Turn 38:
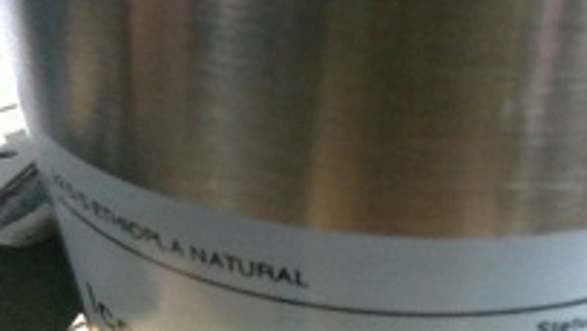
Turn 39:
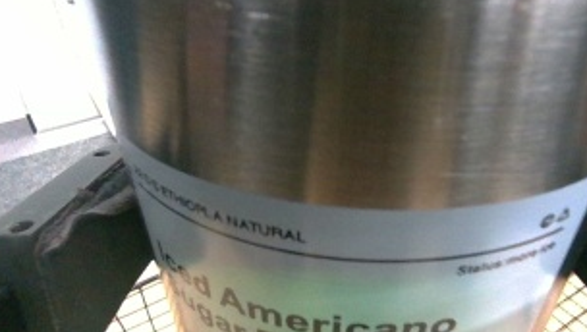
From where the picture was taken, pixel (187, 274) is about 6.3 cm away.
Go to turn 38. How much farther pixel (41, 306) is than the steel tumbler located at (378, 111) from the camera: 3.7 cm.
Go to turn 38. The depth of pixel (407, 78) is 4.1 cm.
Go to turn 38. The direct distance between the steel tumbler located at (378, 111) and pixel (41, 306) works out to 5.6 cm.
